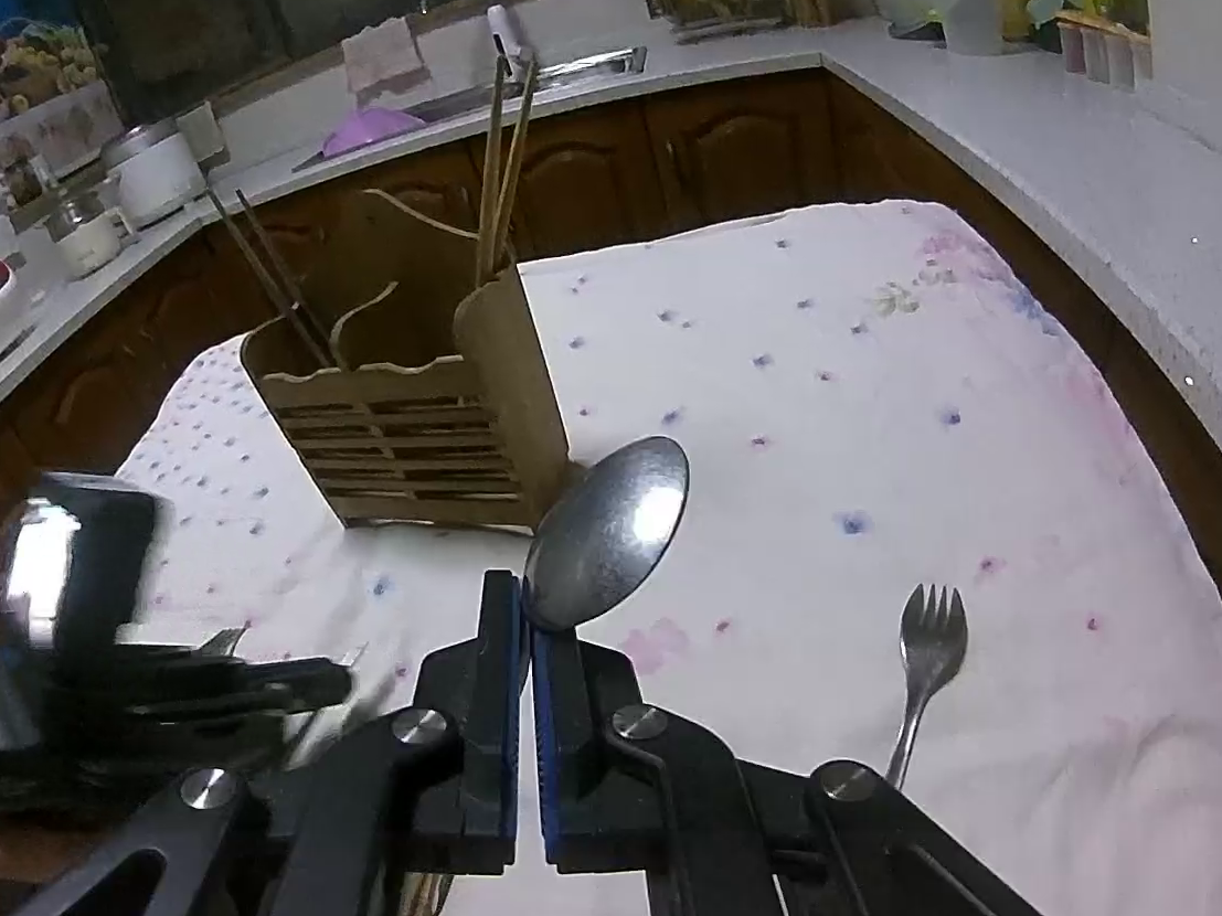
The longest side of the metal spoon located at x=602, y=535 is approximately 38 millimeters.
The z-distance from the camera to the metal spoon located at x=602, y=535 is 111 millimeters.
The z-distance from the camera to the rice cooker located at x=155, y=167 is 1593 millimeters.
The fork has a depth from the camera of 238 millimeters.
